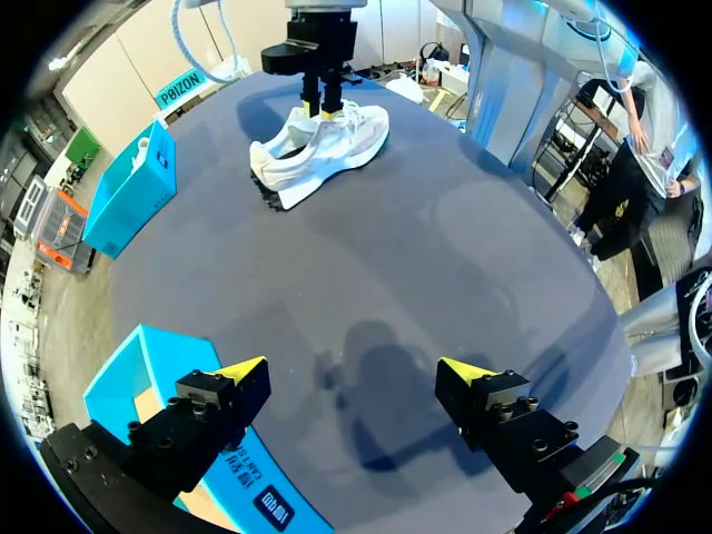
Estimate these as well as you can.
At what distance from the camera does point 375,122 appear? No need to be exact. Don't use digits.
Thirty-seven centimetres

At what distance from the camera does the shoe @ 324,138 appear? No need to be exact. Don't use digits.
Thirty-two centimetres

At what distance from the camera does point 155,322 appear? No need to be exact. Don't use digits.
Thirty-three centimetres

At what distance from the camera does point 444,355 appear? No need to be exact. Don't use digits.
Twenty-eight centimetres

At what distance from the camera does point 355,91 appear? No need to be exact. Don't use digits.
Fifty-two centimetres

At what distance from the camera does point 323,413 appear? No need to be exact. Don't use digits.
Twenty-six centimetres

Please report the distance between the lens and point 422,148. No need to be exact. Don't use digits.
Forty-one centimetres

